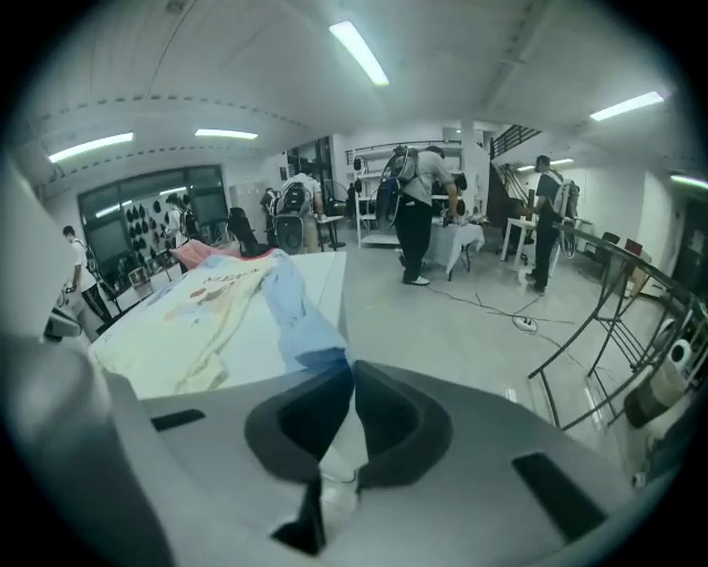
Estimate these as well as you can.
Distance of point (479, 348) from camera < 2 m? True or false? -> true
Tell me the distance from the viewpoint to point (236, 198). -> 3.36 m
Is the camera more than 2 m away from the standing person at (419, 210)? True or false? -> false
